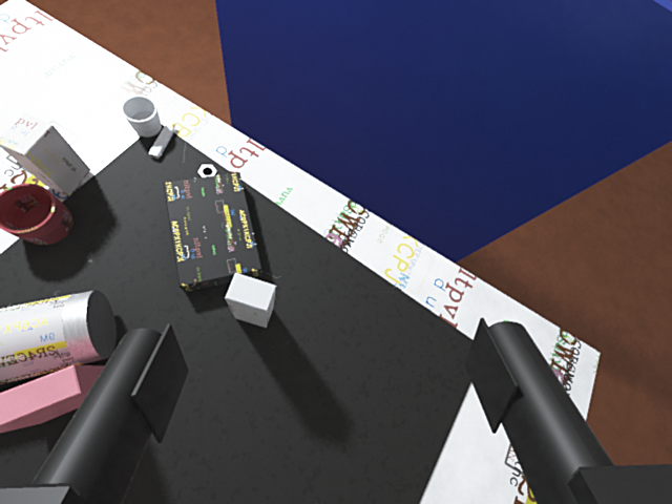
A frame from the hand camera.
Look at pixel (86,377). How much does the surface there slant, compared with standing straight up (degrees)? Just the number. 0
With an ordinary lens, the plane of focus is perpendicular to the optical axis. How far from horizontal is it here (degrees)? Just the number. 22
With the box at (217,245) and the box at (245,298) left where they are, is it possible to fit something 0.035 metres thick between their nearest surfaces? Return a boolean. false
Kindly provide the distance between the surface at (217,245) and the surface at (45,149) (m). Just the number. 0.156
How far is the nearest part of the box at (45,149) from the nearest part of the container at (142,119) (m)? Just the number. 0.057
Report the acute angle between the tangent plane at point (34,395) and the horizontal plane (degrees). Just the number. 0
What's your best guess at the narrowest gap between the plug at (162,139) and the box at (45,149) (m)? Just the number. 0.055
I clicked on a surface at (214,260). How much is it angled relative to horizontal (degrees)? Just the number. 0
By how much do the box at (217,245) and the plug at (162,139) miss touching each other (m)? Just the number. 0.041
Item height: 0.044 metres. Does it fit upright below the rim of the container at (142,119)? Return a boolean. false
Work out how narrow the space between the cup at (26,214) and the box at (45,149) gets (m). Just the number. 0.009
